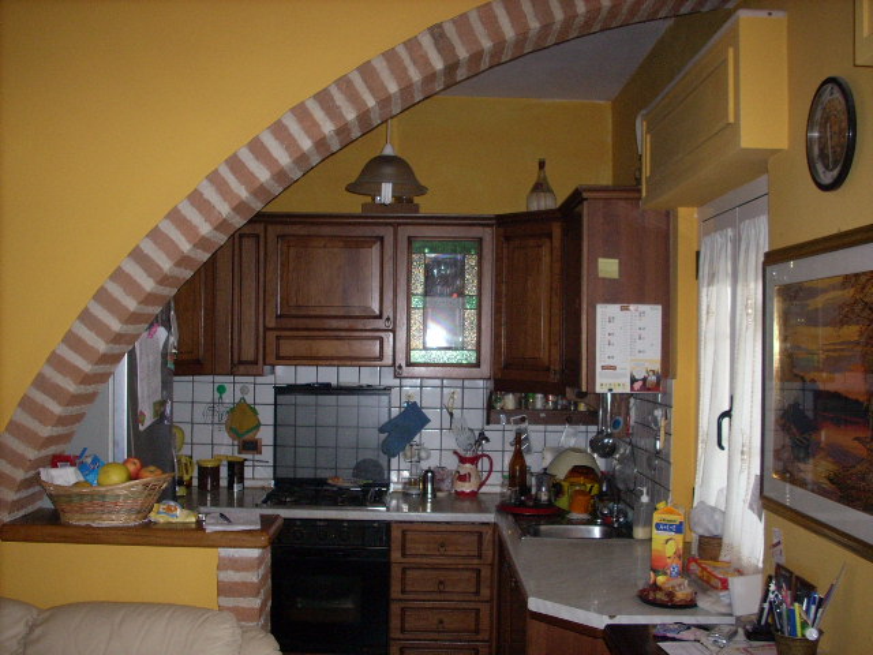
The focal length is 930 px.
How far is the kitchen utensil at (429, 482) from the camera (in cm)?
443.1
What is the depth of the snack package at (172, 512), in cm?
307.8
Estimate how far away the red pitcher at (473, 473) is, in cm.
443.4
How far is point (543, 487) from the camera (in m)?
4.197
